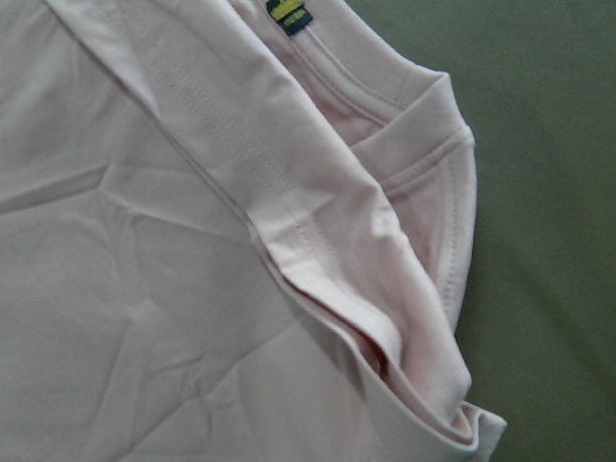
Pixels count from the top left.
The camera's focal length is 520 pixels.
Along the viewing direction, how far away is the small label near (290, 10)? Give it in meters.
0.195 m
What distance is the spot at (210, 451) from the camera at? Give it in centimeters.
19.6 cm
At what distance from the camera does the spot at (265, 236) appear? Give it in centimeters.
19.3 cm
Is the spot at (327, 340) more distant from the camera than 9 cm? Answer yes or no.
yes
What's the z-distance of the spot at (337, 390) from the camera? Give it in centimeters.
18.9 cm
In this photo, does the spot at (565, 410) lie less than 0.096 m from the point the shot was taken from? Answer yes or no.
no
